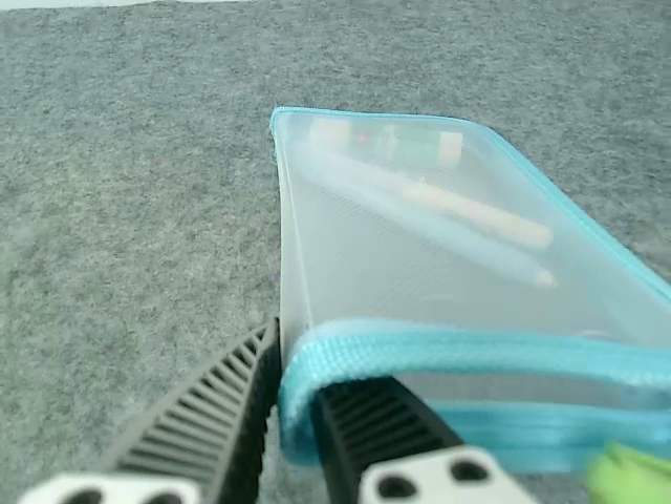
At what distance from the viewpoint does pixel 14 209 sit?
0.787ft

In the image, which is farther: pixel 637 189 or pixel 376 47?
pixel 376 47

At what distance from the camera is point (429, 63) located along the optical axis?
0.295m

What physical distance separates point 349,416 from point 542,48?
11.31 inches

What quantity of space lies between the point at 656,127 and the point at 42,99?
35.0cm

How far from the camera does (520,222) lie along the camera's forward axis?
0.225 m

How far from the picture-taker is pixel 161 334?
0.202 meters

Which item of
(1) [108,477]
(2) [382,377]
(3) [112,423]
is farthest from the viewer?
(3) [112,423]

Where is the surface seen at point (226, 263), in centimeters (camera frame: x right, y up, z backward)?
(-5.0, -0.4, -21.9)

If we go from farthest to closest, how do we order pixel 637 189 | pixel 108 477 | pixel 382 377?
pixel 637 189
pixel 382 377
pixel 108 477

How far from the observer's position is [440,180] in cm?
23.9

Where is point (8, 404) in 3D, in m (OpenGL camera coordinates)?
(-0.131, -0.060, -0.190)

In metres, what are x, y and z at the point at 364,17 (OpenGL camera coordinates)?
(0.019, 0.158, -0.316)

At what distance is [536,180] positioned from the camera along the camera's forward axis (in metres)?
0.242

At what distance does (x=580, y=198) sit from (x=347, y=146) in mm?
121

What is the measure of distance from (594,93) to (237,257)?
222 mm

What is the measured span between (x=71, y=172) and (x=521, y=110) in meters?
0.249

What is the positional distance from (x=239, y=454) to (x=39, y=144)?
0.251 m

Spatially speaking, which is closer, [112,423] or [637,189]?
[112,423]

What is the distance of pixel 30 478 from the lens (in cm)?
17.6

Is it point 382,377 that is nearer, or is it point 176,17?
point 382,377

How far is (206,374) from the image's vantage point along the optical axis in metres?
0.098

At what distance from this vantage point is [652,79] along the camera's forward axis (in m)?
0.277
